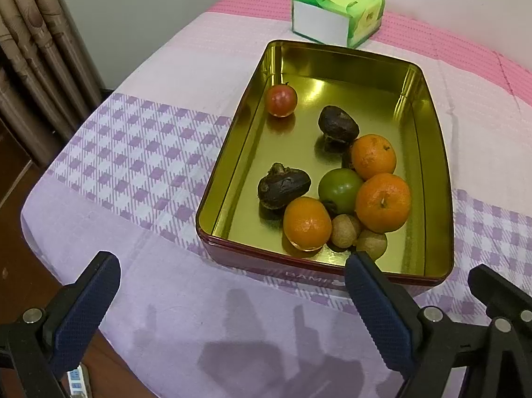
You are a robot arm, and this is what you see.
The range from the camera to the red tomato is 26.8 cm.
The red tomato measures 3.1 cm across.
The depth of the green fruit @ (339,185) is 20.2 cm.
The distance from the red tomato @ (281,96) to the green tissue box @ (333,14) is 16.7 cm.
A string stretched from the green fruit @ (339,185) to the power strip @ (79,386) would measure 82.5 cm.
